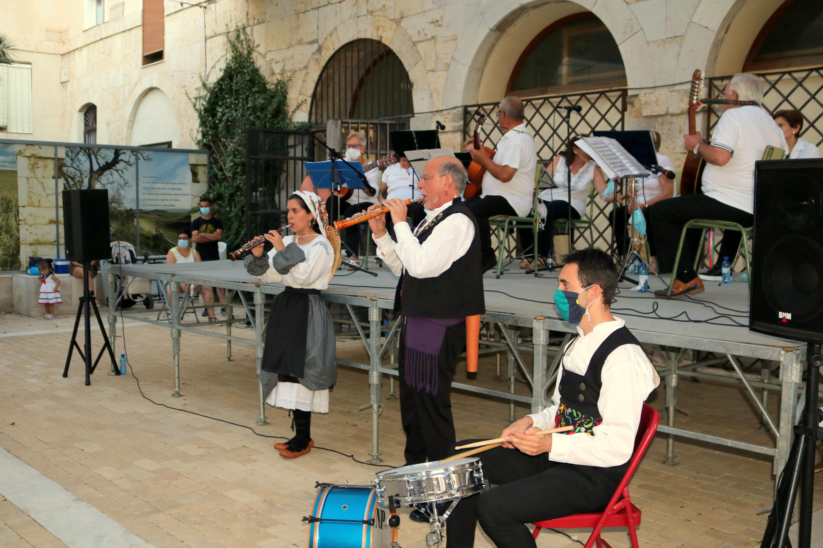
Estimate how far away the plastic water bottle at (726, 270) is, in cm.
610.5
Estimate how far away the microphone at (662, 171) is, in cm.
577.3
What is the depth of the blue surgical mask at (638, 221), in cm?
558.6
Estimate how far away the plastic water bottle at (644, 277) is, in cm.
553.5
